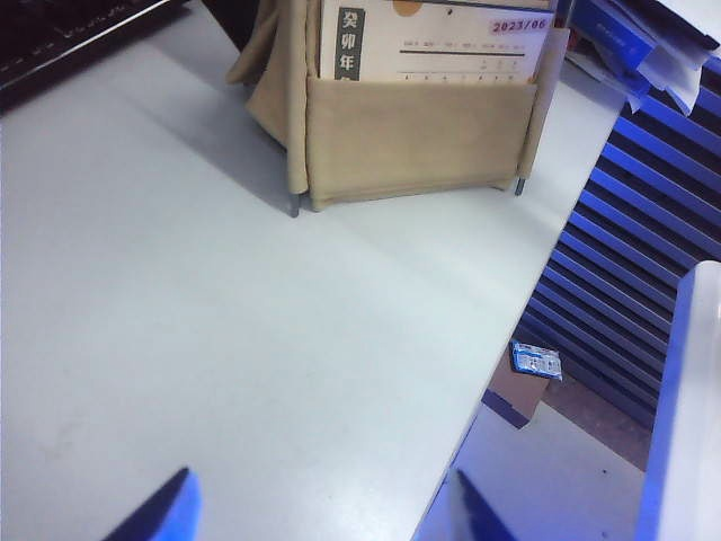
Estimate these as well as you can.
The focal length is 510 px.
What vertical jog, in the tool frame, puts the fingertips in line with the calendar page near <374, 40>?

Go 0.053 m up.

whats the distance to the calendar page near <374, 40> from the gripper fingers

Distance is 0.262 m.

